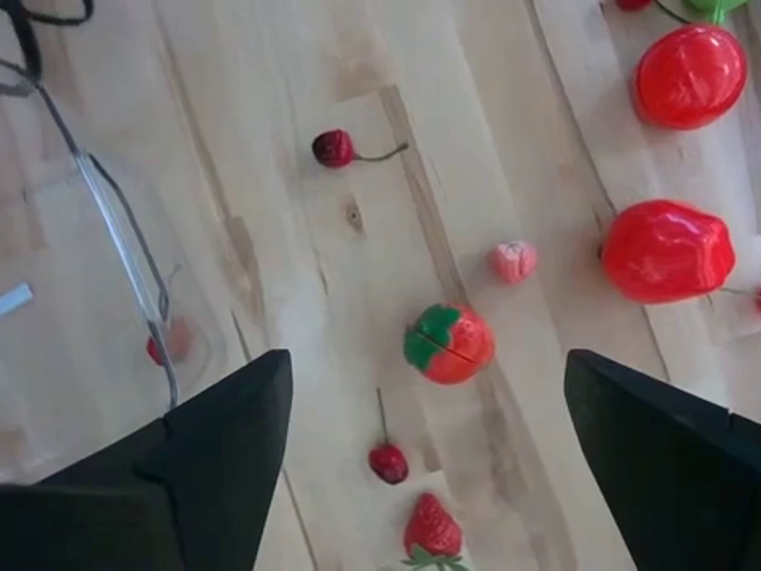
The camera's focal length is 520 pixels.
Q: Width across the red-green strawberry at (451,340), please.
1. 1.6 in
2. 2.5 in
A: 1
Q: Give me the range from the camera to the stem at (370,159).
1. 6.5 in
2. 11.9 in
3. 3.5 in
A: 2
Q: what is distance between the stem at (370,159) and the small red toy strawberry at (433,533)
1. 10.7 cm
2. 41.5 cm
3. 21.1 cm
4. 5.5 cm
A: 3
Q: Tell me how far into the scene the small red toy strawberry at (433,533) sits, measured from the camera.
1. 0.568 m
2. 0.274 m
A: 2
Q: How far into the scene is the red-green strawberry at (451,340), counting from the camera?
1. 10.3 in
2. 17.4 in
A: 1
